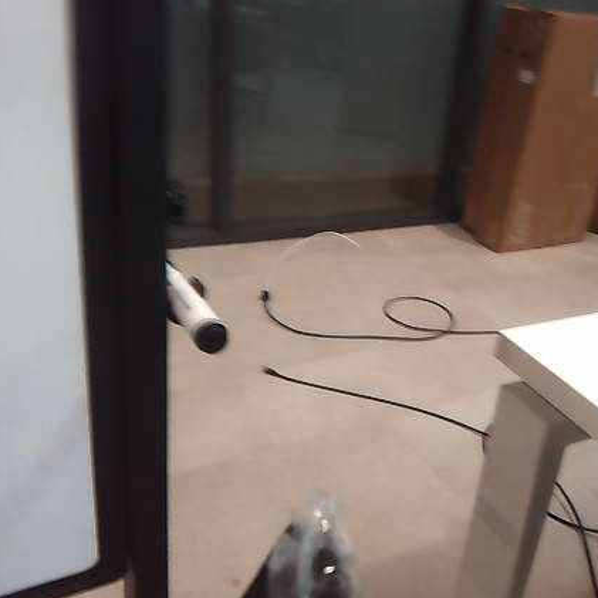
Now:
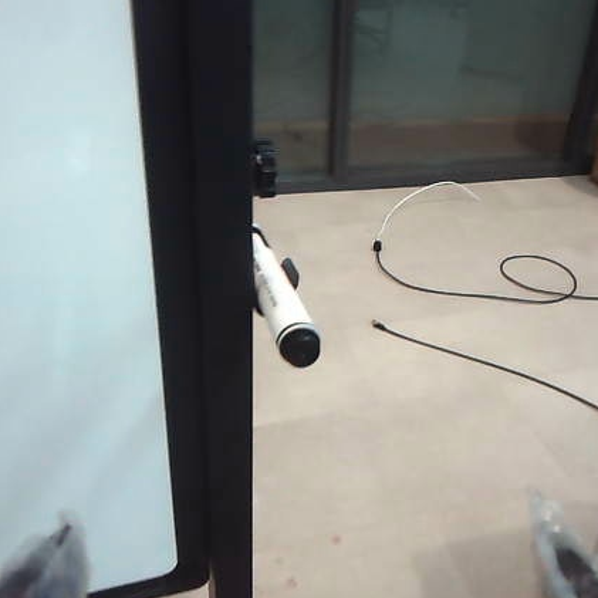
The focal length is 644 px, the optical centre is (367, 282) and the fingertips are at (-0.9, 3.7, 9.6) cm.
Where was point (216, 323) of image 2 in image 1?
[136, 328]
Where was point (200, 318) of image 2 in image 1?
[122, 325]
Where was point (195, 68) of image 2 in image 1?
[125, 121]
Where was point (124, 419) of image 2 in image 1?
[46, 430]
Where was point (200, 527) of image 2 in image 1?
[120, 521]
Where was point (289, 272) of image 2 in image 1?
[197, 287]
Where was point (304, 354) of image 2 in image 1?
[215, 342]
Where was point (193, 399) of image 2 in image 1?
[115, 398]
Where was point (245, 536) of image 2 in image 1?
[161, 542]
